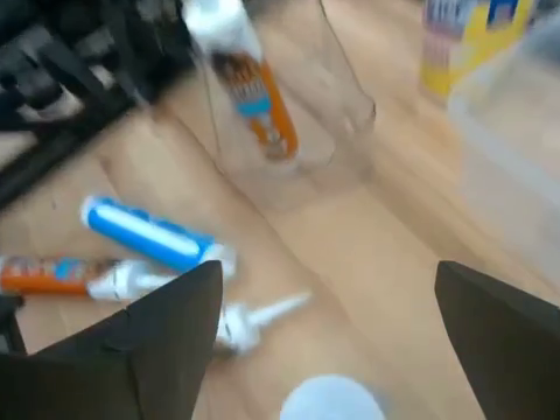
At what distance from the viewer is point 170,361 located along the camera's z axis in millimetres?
72

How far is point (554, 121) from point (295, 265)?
33.2cm

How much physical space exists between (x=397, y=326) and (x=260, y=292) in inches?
5.89

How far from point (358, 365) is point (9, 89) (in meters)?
0.427

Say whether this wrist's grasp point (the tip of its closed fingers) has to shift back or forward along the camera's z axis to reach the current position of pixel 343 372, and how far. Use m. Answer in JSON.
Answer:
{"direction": "forward", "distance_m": 0.255}

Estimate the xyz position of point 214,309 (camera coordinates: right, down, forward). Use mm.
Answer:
(-17, 26, 98)

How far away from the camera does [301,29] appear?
0.585m

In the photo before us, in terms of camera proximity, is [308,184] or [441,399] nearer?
[441,399]

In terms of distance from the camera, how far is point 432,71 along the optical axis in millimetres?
425

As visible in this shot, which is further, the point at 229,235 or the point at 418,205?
the point at 229,235

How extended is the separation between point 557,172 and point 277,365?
356mm

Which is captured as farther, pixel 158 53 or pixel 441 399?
pixel 158 53

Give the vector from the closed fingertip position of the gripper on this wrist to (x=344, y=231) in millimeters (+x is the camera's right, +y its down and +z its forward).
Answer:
(59, 5, 316)

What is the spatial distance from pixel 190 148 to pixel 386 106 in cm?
27.6

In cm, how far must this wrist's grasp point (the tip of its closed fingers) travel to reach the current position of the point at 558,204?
22.6

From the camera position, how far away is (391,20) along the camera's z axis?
540mm

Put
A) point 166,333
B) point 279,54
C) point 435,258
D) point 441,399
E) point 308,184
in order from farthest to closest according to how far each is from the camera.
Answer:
point 279,54 → point 308,184 → point 435,258 → point 441,399 → point 166,333

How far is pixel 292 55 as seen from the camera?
56.8cm

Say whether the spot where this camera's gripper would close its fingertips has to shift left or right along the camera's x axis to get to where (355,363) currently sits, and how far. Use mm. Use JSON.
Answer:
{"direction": "right", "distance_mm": 59}

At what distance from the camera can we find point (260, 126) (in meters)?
0.401

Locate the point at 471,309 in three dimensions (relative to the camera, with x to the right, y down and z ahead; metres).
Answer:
(0.045, 0.023, 0.086)

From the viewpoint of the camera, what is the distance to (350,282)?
39.9 centimetres

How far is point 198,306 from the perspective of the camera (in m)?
0.085

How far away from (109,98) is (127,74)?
0.054 metres

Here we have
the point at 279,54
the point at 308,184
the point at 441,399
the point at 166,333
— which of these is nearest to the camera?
the point at 166,333

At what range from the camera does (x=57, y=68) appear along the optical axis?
352 millimetres

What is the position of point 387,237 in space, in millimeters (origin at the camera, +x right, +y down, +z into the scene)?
(118, 30, 408)
